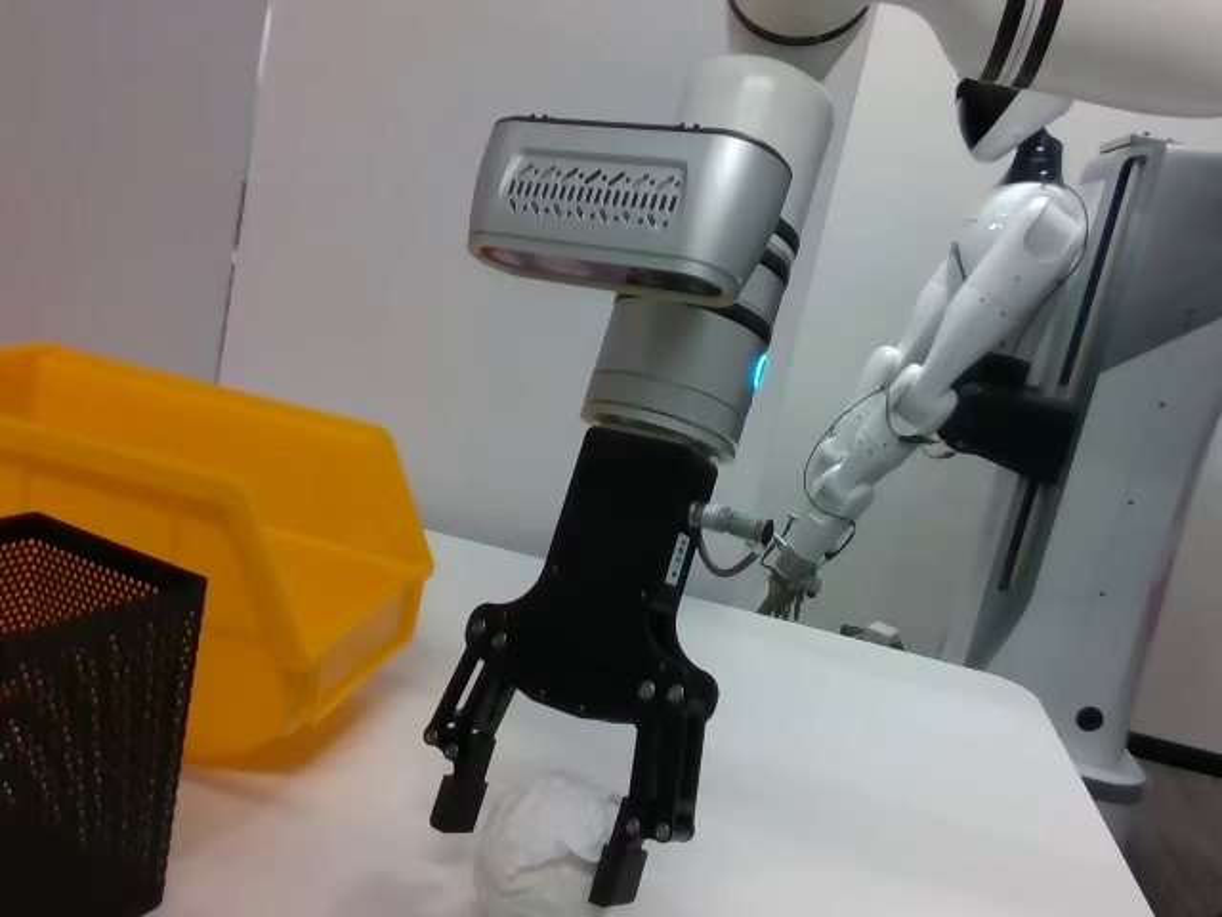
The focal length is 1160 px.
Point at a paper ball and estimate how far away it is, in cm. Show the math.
Location: (545, 833)
Edge pixels: (476, 844), (602, 844)
Apparent size = 602 - 476 = 126 px
Real size ≈ 4.2 cm
Depth = focal length · real size / apparent size = 1160 · 4.2 / 126 = 38.7 cm
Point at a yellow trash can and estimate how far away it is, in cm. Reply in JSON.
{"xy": [231, 554], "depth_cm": 42.5}
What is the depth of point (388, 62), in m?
0.807
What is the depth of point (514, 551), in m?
0.863
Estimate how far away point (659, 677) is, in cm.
37.9
